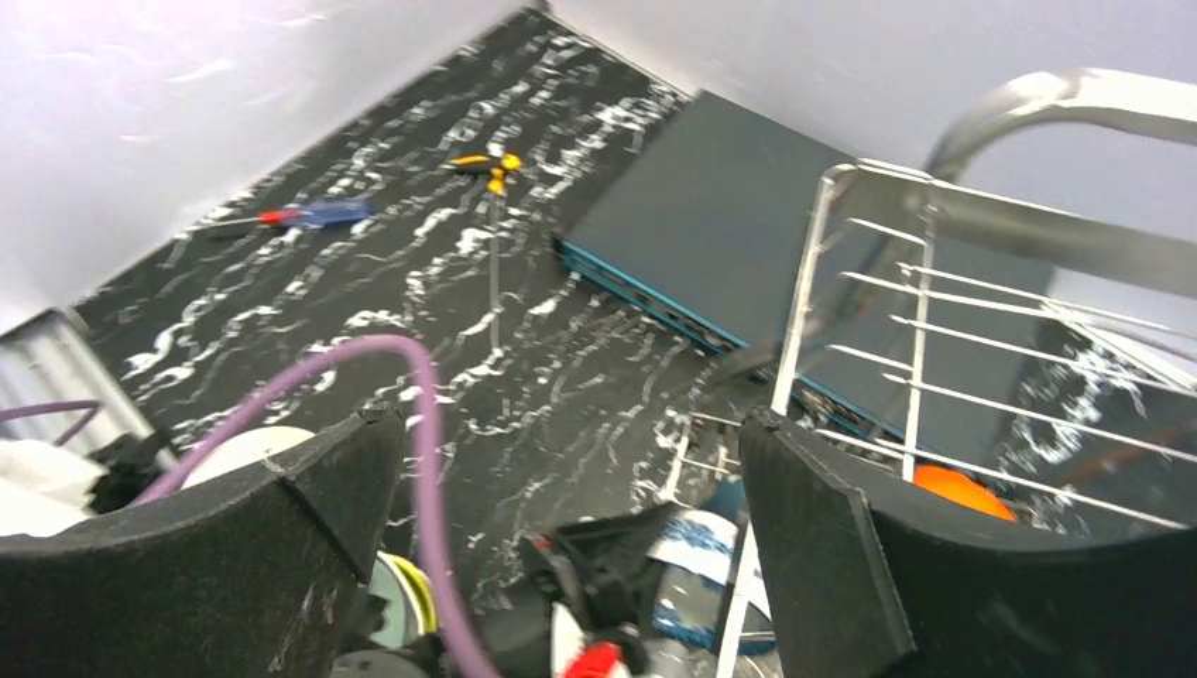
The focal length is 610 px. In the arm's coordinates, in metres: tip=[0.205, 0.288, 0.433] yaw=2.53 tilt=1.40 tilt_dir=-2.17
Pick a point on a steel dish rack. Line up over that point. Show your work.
Steel dish rack: at (908, 204)
Where the gripper would land: (590, 559)
Gap right in the picture ≈ 0.135 m
Gap up in the picture ≈ 0.116 m
Picture right, in the arm's axes = (cos(yaw), sin(yaw)) = (cos(2.53), sin(2.53)) = (-0.819, 0.574)
Picture up, in the arm's axes = (-sin(yaw), cos(yaw)) = (-0.574, -0.819)
Move = gap right * picture right + gap up * picture up = 0.135 * (-0.819, 0.574) + 0.116 * (-0.574, -0.819) = (-0.177, -0.018) m
Goal = tip + move = (0.205, 0.288) + (-0.177, -0.018) = (0.028, 0.270) m
Distance to move = sqrt((-0.177)^2 + (-0.018)^2) = 0.178 m
Lined up already (within 0.02 m)? 0.178 >= 0.02, so no
